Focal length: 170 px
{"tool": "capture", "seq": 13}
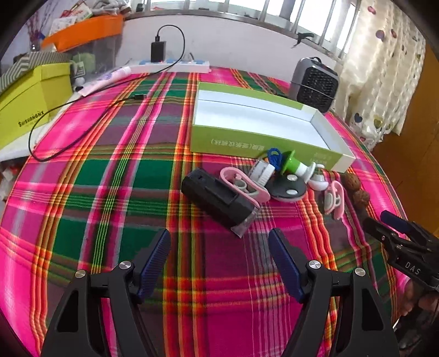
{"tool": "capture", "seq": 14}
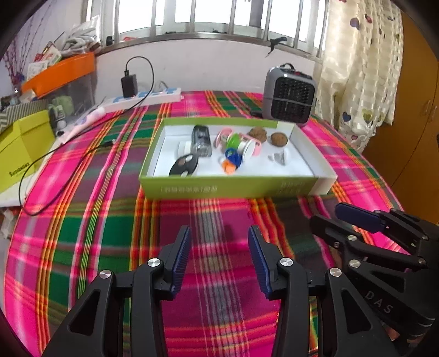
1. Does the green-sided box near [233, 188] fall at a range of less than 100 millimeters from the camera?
nope
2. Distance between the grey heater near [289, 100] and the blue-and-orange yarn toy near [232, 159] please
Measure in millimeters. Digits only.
205
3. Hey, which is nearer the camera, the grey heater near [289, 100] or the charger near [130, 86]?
grey heater
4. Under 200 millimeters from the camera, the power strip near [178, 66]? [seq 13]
nope
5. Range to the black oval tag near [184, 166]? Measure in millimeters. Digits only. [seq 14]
191
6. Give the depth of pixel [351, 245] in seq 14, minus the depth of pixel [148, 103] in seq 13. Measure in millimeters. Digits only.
-163
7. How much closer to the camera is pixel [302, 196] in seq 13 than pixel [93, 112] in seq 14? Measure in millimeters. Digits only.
174
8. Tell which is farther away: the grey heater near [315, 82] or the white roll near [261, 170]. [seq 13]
grey heater
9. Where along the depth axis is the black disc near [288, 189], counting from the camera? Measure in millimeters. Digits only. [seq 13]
149
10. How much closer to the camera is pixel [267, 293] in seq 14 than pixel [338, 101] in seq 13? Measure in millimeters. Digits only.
517
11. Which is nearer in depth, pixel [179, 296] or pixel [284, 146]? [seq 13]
pixel [179, 296]
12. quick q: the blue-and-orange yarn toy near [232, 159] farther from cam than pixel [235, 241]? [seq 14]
yep
